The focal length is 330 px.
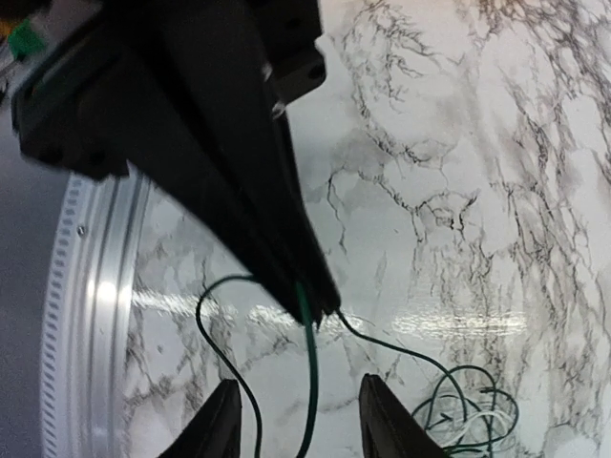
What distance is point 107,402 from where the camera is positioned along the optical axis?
0.217m

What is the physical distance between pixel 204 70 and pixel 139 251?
0.716ft

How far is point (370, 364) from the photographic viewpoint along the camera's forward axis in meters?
0.183

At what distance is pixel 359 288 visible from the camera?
0.198 m

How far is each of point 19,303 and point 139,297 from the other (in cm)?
20.0

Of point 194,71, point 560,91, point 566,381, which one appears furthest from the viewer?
point 560,91

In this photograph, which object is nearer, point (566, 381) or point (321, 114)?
point (566, 381)

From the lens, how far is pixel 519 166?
0.192 m

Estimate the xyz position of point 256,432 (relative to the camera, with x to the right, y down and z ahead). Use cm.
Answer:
(-2.7, 13.5, 18.6)

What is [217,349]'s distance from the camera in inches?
8.17

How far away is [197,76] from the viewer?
0.200ft

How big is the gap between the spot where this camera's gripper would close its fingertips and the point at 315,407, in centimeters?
10.5

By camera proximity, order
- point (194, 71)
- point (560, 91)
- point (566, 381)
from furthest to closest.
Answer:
point (560, 91), point (566, 381), point (194, 71)

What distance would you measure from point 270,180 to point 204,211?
0.016 meters

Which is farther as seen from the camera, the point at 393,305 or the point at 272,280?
the point at 393,305

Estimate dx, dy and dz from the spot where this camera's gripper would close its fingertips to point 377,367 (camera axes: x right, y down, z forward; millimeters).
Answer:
(47, 33, 88)

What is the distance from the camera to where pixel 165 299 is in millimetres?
227

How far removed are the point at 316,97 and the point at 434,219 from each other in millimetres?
129

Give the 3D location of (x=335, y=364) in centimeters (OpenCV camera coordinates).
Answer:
(2.3, 8.3, 18.8)

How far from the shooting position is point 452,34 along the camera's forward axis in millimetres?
233

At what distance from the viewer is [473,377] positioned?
6.52 inches

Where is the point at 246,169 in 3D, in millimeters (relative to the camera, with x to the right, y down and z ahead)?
(-11, -12, 68)

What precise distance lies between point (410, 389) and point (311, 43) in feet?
0.620

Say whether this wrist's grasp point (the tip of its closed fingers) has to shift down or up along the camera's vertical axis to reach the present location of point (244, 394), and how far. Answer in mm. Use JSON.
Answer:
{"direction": "down", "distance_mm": 58}

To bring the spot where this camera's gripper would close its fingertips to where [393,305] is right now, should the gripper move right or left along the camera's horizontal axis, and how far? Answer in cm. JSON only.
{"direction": "right", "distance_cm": 5.7}

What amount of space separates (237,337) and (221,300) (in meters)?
0.027

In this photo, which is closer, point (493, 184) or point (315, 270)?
point (315, 270)
